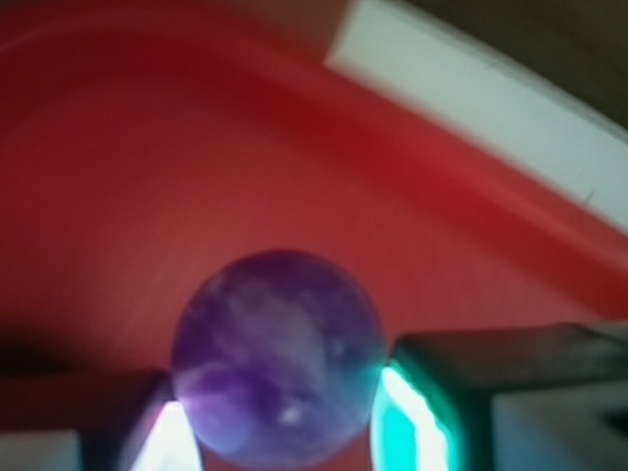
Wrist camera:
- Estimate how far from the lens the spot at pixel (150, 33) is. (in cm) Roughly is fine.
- about 11 cm
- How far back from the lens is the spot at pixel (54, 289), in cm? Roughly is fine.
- about 10 cm
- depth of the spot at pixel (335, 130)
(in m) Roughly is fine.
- about 0.11 m
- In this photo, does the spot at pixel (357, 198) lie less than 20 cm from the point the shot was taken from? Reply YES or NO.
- YES
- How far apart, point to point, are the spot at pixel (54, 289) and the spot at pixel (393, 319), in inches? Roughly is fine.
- about 3 in
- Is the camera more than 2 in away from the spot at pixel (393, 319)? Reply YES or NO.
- YES
